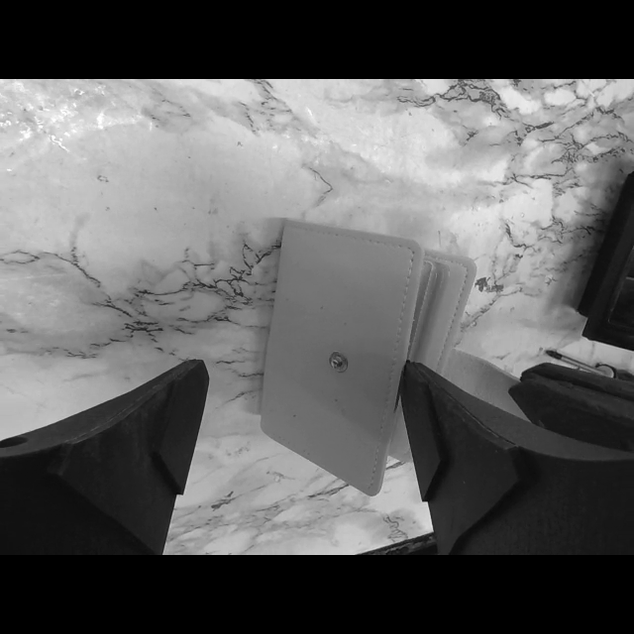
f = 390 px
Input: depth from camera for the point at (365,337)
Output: I'd estimate 15.1 cm.
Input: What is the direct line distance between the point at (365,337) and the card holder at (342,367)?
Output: Roughly 1.7 cm.
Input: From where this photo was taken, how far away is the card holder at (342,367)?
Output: I'd say 16.0 cm.
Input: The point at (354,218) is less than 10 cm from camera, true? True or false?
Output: false
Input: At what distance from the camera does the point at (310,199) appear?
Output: The camera is 17.7 cm from the point at (310,199).
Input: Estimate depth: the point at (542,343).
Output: Estimated at 28.6 cm.
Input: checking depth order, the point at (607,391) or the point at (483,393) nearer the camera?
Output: The point at (607,391) is closest.
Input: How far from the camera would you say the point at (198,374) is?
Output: I'd say 14.0 cm.
